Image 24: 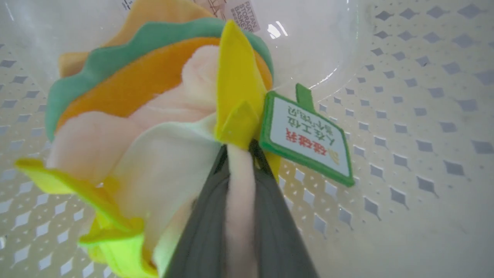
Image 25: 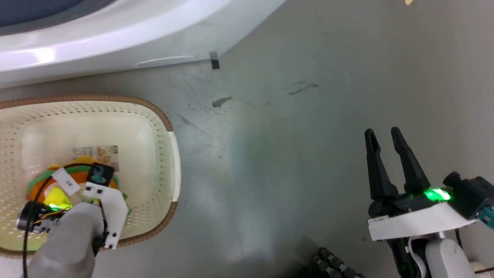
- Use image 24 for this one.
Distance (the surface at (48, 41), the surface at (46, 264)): 16cm.
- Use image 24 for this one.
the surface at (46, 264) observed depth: 10cm.
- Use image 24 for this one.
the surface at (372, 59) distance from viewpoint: 13cm.
